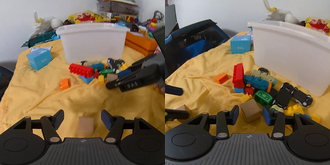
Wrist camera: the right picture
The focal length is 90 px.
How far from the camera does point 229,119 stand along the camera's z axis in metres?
0.088

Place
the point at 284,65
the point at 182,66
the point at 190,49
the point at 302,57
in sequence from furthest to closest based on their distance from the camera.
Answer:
the point at 190,49 > the point at 182,66 > the point at 284,65 > the point at 302,57

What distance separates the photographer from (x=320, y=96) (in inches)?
7.21

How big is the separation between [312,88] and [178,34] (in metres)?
0.614

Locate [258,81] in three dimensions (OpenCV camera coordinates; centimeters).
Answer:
(2.2, -0.1, 18.9)

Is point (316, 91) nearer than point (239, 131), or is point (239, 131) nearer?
point (239, 131)

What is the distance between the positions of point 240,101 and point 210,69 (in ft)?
0.527

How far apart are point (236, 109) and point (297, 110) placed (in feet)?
0.333

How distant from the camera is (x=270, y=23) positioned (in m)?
0.280

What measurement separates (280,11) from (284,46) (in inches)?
18.89

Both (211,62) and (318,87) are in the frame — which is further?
(211,62)

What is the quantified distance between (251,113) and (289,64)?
0.146m

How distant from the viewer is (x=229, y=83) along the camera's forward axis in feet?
0.771

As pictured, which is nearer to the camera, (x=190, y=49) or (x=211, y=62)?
(x=211, y=62)

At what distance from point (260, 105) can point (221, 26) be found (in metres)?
1.022

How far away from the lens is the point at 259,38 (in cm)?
23.0

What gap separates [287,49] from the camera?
189 mm

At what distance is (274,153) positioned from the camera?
40 mm

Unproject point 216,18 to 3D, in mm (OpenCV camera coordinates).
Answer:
(-343, -705, 836)

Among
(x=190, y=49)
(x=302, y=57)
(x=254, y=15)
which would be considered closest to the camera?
(x=302, y=57)

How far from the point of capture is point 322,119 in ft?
0.449

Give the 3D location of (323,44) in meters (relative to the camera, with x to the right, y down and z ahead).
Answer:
(0.130, -0.067, 0.115)

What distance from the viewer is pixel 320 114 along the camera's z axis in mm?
148
